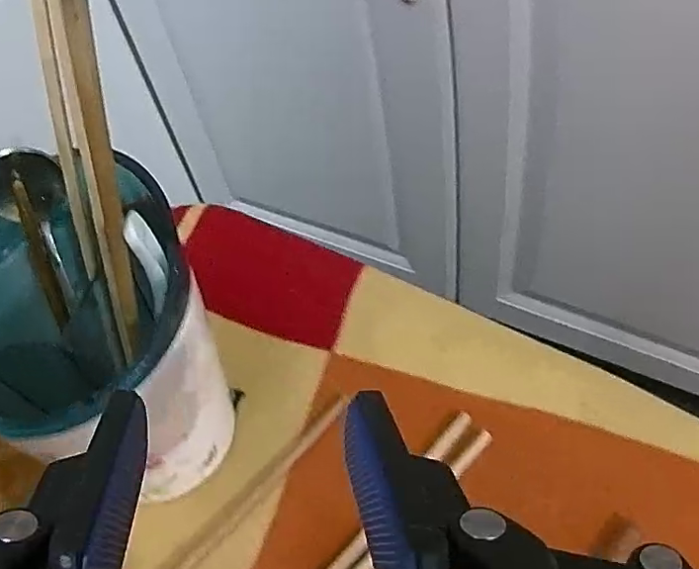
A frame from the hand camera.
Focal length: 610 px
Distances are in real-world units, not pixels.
Q: Kindly provide the distance between pixel x=581, y=366 and pixel x=164, y=346.
A: approx. 21.8 cm
Q: Kindly provide the distance between pixel x=649, y=80 and pixel x=501, y=320.
A: approx. 44.2 cm
Q: Kindly provide the distance between pixel x=63, y=275 and pixel x=505, y=44.
A: approx. 42.2 cm
